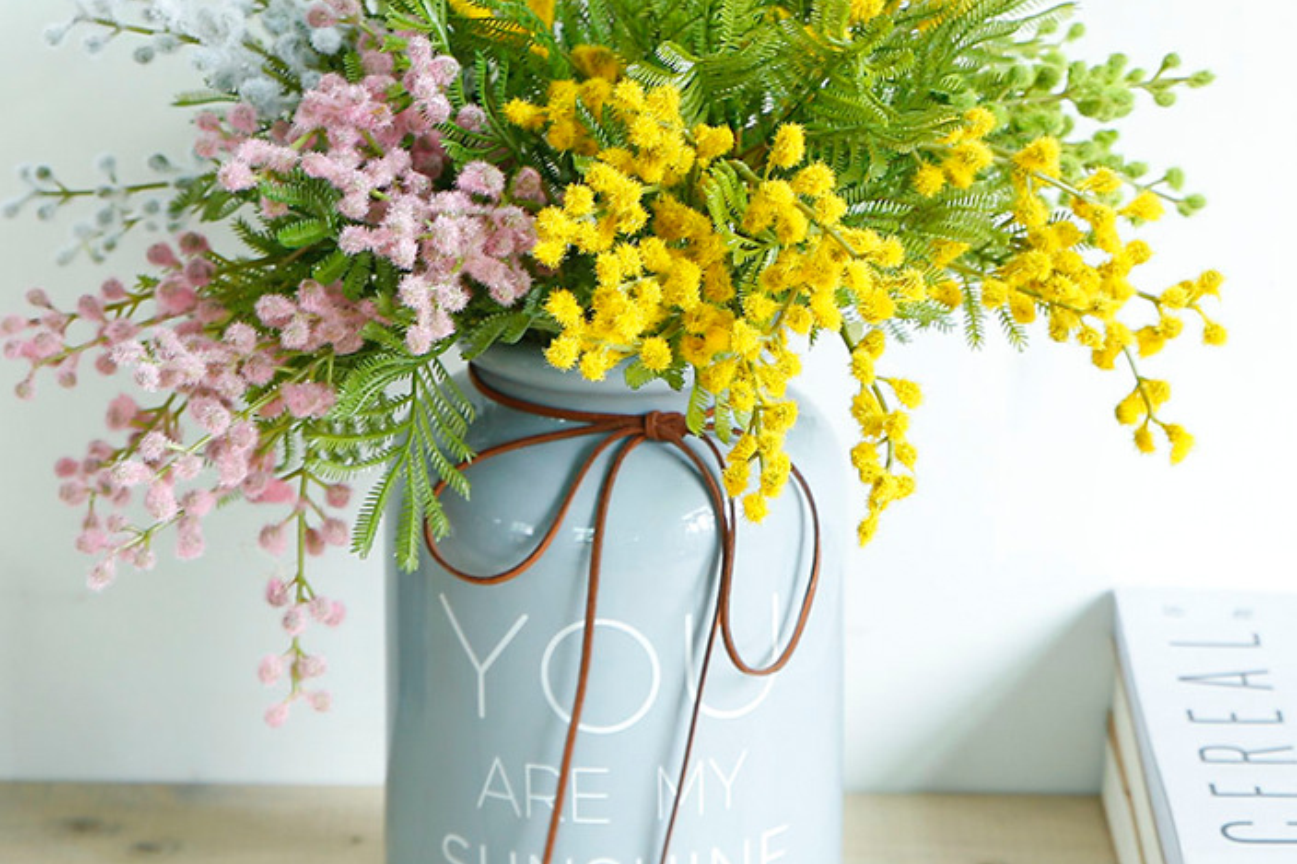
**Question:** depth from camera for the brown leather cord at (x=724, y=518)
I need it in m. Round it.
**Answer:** The z-distance from the camera to the brown leather cord at (x=724, y=518) is 0.90 metres.

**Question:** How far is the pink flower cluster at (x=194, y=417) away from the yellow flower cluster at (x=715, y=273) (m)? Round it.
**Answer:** As the crow flies, the pink flower cluster at (x=194, y=417) to the yellow flower cluster at (x=715, y=273) is 0.17 metres.

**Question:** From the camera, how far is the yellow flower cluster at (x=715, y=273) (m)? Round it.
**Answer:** The range from the camera to the yellow flower cluster at (x=715, y=273) is 0.82 metres.

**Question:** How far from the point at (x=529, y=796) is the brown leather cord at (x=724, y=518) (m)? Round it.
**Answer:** The actual distance between the brown leather cord at (x=724, y=518) and the point at (x=529, y=796) is close to 0.11 metres.

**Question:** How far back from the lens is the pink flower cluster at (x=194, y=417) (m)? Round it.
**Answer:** Along the camera's viewing axis, the pink flower cluster at (x=194, y=417) is 0.86 metres out.

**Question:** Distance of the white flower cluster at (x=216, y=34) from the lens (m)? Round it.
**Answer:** The distance between the camera and the white flower cluster at (x=216, y=34) comes out to 0.88 metres.

